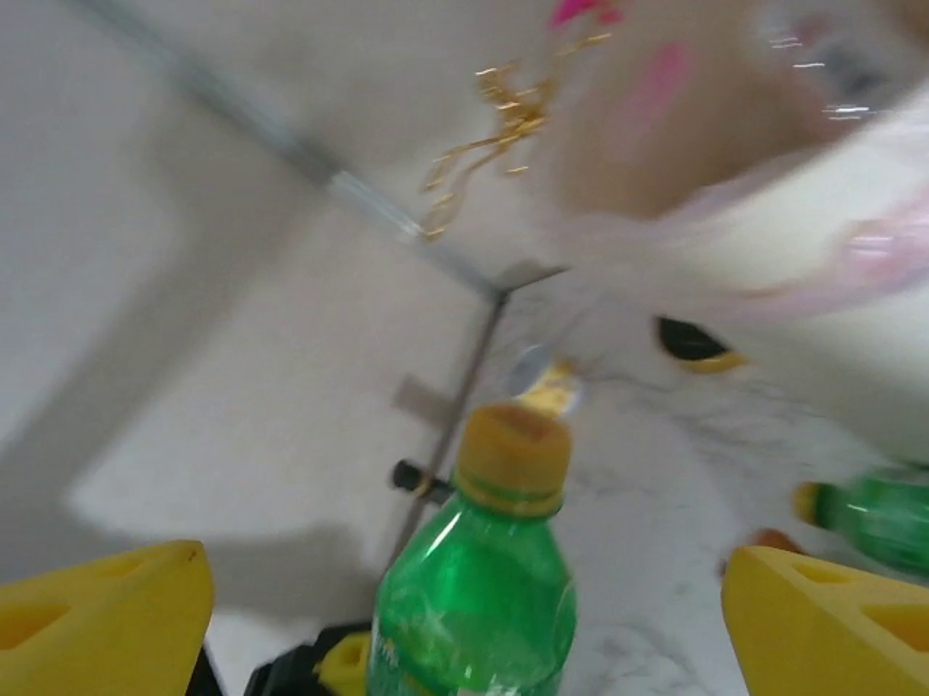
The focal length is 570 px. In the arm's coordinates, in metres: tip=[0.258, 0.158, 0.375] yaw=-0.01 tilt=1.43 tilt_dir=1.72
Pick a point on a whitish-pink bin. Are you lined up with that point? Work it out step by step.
Whitish-pink bin: pixel (755, 190)
Going straight down, the gripper lands: below the image
Offset right in the image ≈ 0.072 m
Offset up in the image ≈ 0.123 m
Image right, in the arm's axes = (cos(yaw), sin(yaw)) = (cos(-0.01), sin(-0.01)) = (1.000, -0.010)
Image up, in the arm's axes = (-sin(yaw), cos(yaw)) = (0.010, 1.000)
Move = offset right × image right + offset up × image up = 0.072 × (1.000, -0.010) + 0.123 × (0.010, 1.000) = (0.073, 0.122) m
New position = tip + move = (0.258, 0.158) + (0.073, 0.122) = (0.331, 0.280) m
Distance to move = √(0.073² + 0.122²) = 0.142 m
Lined up (within 0.02 m)? 0.142 ≥ 0.02, so no
